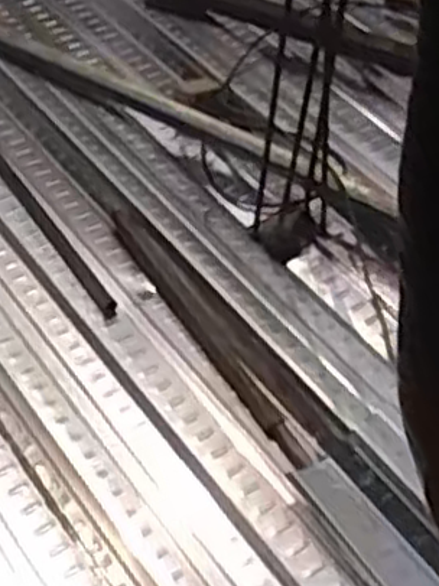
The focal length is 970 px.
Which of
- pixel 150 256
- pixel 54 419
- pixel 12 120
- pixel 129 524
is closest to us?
pixel 129 524

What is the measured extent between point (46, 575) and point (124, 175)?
0.715m

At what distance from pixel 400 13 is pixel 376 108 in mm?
332

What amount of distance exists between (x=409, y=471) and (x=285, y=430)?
175 millimetres

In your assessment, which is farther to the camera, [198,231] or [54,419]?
[198,231]

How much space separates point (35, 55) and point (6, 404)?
0.826 meters

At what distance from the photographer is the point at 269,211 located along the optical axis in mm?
1636

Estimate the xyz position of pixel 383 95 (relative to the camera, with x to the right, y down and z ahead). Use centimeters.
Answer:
(34.0, -41.0, 196.4)

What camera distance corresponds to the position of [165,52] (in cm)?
194.9

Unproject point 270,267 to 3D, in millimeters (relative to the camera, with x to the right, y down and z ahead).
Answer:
(81, -40, 1521)

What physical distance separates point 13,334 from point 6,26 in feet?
2.749

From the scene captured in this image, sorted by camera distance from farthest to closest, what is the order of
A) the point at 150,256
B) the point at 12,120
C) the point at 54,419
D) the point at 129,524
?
1. the point at 12,120
2. the point at 150,256
3. the point at 54,419
4. the point at 129,524

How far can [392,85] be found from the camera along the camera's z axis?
2005mm

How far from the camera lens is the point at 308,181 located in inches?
63.14

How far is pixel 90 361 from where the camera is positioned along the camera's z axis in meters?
1.348

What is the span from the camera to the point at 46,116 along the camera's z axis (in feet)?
5.862

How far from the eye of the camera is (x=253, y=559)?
1149 mm

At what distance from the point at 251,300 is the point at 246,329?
0.165 feet

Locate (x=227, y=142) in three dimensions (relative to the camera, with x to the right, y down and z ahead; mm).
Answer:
(14, -277, 1761)

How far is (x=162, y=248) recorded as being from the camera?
1.555m

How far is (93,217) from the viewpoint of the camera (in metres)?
1.604

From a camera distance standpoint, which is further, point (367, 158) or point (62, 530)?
point (367, 158)

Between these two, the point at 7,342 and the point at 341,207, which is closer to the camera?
the point at 7,342
